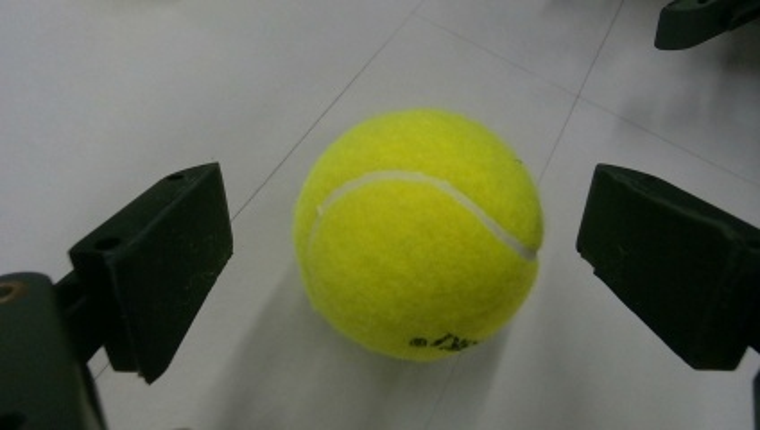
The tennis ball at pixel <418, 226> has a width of 0.06 m.
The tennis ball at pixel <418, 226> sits 0.08 m from the camera.
